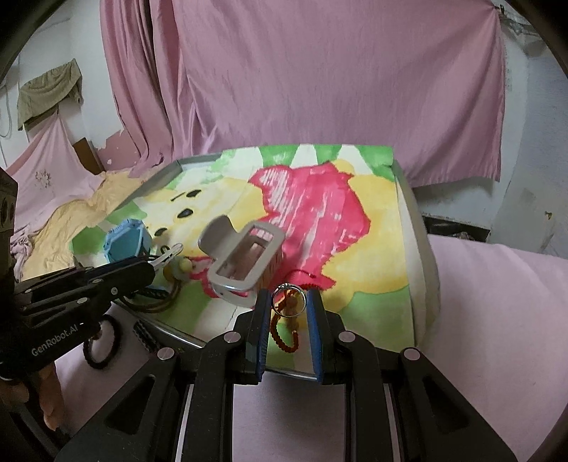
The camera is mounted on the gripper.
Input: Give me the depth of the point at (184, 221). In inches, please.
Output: I'd say 9.4in.
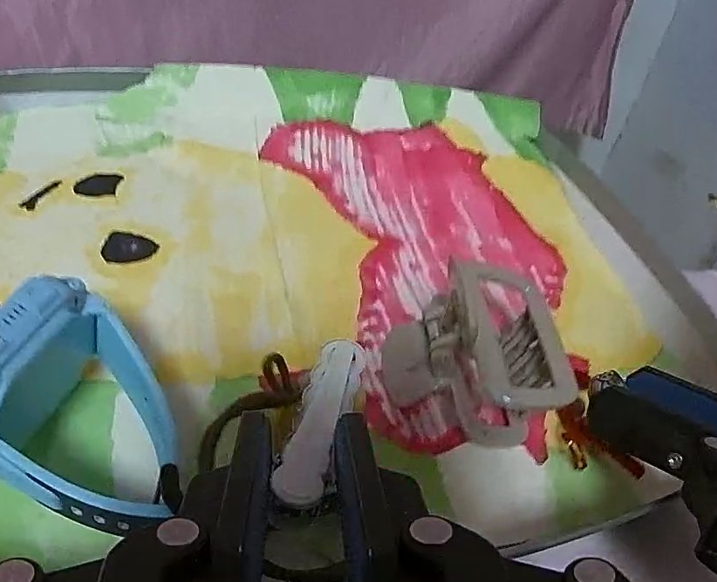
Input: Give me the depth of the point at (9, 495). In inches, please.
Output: I'd say 4.5in.
